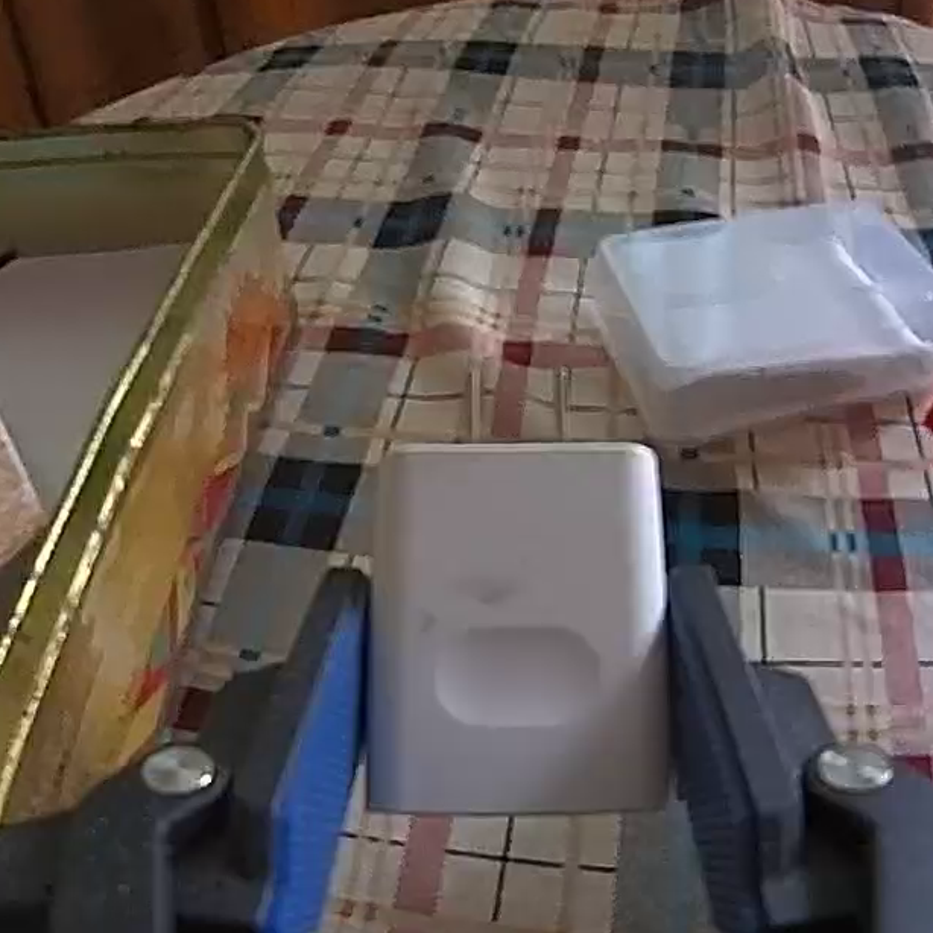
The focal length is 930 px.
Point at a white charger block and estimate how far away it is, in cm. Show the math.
Location: (520, 570)
Edge pixels: (373, 628), (661, 628)
Size in the image = 661 - 373 = 288 px
True size ~ 3.5 cm
Distance from the camera = focal length * true size / size in the image = 930 * 3.5 / 288 = 11.3 cm
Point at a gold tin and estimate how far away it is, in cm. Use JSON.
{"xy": [64, 708], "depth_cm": 11.6}
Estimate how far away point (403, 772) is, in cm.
9.9
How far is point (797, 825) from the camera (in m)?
0.072
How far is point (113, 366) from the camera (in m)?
0.212
